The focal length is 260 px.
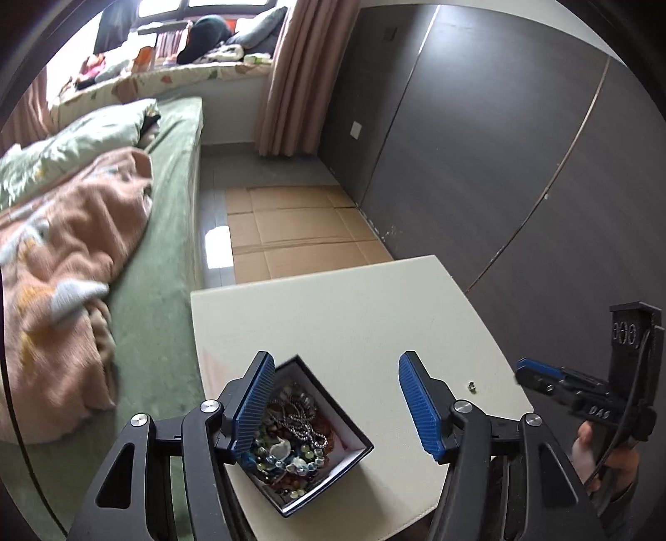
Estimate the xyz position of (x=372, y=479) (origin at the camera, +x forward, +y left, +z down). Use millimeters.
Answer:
(219, -40, 205)

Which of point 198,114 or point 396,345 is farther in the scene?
point 198,114

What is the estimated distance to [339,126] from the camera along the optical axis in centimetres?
135.5

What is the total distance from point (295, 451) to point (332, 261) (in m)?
0.89

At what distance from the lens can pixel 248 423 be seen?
0.08 m

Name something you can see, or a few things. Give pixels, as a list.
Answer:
- open dark box [333, 466]

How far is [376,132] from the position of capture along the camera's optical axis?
3.535 feet

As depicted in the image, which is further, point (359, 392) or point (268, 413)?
point (359, 392)

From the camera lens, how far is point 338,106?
1.32 m

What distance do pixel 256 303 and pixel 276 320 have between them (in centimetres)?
3.6

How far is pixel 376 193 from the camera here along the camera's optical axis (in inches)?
46.35

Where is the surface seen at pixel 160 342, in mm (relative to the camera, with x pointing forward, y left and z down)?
(252, 210, 64)

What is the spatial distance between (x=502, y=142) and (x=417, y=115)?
41.1cm

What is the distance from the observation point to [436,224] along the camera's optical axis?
0.89m

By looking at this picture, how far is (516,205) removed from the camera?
0.58 meters

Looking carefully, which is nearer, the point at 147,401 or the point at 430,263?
the point at 147,401

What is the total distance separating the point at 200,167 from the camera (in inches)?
50.68

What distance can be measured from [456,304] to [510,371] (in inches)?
6.28
